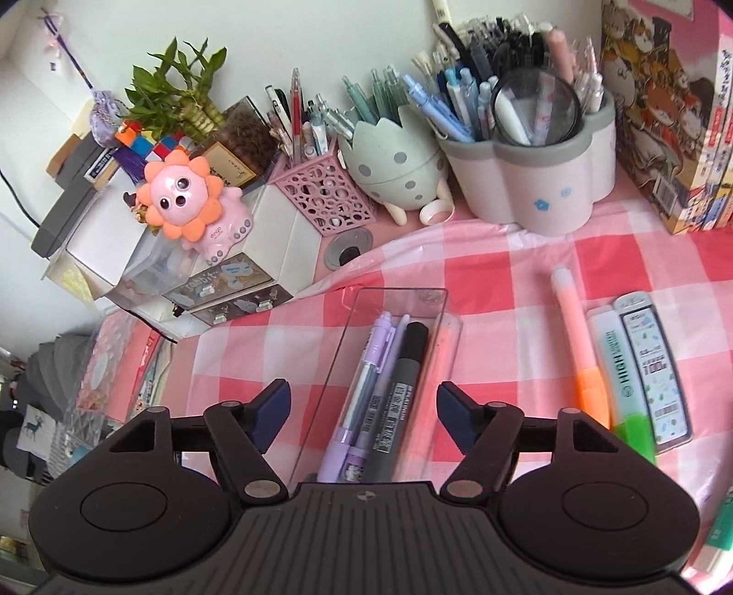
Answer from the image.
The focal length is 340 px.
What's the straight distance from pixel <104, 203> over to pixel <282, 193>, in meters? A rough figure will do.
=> Pixel <282, 193> lies at a distance from pixel <104, 203> of about 0.19 m.
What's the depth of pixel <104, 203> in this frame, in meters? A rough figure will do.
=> From the lens, pixel <104, 203> is about 0.26 m away.
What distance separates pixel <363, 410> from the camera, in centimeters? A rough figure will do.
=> Pixel <363, 410> has a depth from the camera of 23 cm.
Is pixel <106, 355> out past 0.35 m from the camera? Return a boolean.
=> True
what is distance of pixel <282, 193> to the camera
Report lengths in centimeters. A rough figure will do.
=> Pixel <282, 193> appears at a camera distance of 33 cm.
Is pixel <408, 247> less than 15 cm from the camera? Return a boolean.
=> False
